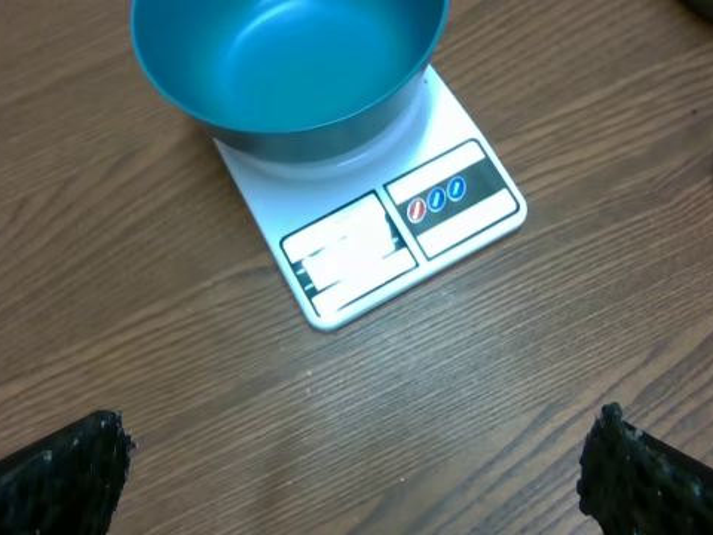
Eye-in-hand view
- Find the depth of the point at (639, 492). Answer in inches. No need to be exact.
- Around 3 inches.
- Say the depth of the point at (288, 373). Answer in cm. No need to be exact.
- Around 29 centimeters.
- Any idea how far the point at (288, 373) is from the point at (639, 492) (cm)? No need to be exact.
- Straight line: 23 centimeters.
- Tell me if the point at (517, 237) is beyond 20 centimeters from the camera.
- yes
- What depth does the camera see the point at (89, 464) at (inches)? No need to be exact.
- It's 3 inches away.
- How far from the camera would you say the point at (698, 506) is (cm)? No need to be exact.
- Looks like 6 centimeters.
